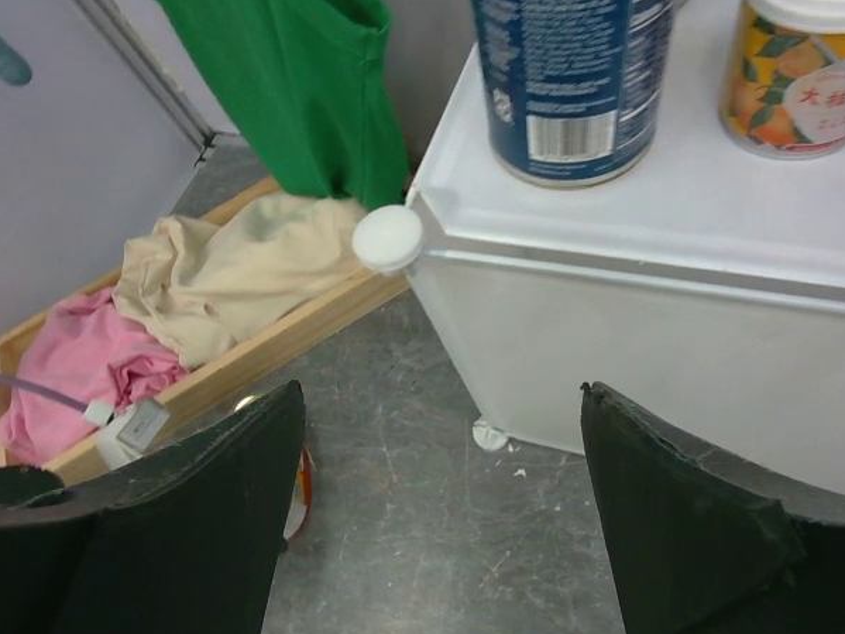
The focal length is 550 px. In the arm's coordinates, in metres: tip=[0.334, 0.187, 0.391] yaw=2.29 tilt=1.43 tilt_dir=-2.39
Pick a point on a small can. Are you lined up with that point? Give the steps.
Small can: at (570, 64)
Going straight down, the gripper lands at: (553, 579)
Error right in the picture ~ 0.051 m
Error up in the picture ~ 0.132 m
Picture right, in the arm's axes = (cos(yaw), sin(yaw)) = (cos(2.29), sin(2.29)) = (-0.659, 0.752)
Picture up, in the arm's axes = (-sin(yaw), cos(yaw)) = (-0.752, -0.659)
Move = error right * picture right + error up * picture up = 0.051 * (-0.659, 0.752) + 0.132 * (-0.752, -0.659) = (-0.133, -0.049) m
Goal = tip + move = (0.334, 0.187) + (-0.133, -0.049) = (0.201, 0.138) m
Distance to move = sqrt((-0.133)**2 + (-0.049)**2) = 0.142 m
Lined up (within 0.02 m)? 0.142 >= 0.02, so no
